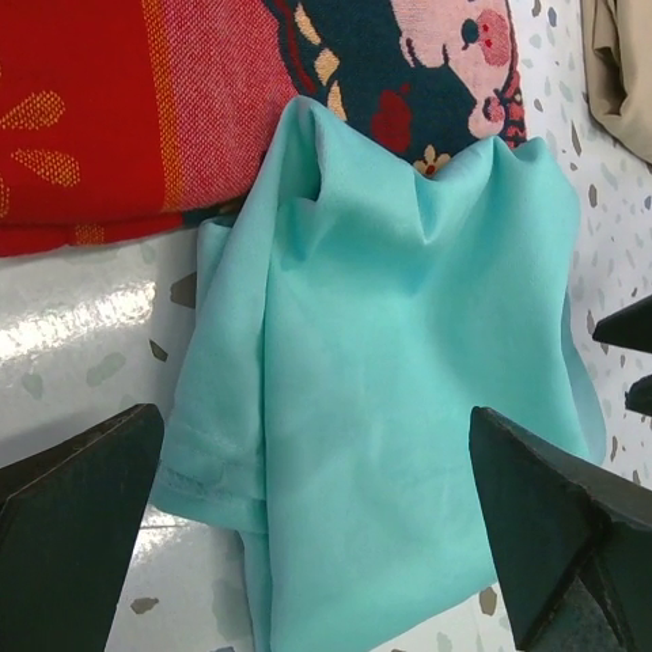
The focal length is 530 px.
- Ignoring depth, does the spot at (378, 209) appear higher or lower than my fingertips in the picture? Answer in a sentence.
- In the picture, the spot at (378, 209) appears higher than the fingertips.
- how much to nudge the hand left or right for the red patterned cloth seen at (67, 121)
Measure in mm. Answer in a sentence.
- The horizontal offset in the image from the tool tip to the red patterned cloth seen at (67, 121) is 61 millimeters to the left.
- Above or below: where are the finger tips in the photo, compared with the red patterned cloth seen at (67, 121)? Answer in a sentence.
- In the photo, the finger tips are below the red patterned cloth seen at (67, 121).
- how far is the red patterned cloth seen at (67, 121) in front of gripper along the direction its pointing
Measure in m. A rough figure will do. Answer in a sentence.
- In the gripper's forward direction, the gap from the tips to the red patterned cloth seen at (67, 121) measures 0.05 meters.
